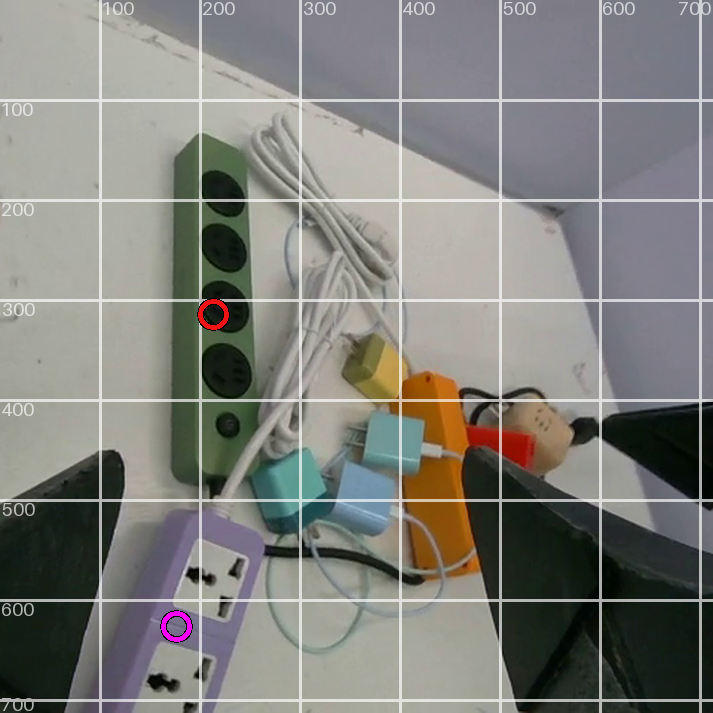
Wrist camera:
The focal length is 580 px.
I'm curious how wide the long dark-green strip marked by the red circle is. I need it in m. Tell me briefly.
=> 0.051 meters or so.
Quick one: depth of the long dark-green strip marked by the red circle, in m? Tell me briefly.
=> 0.368 meters or so.
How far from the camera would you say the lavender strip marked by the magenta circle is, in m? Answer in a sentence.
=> It's roughly 0.275 meters from the lens.
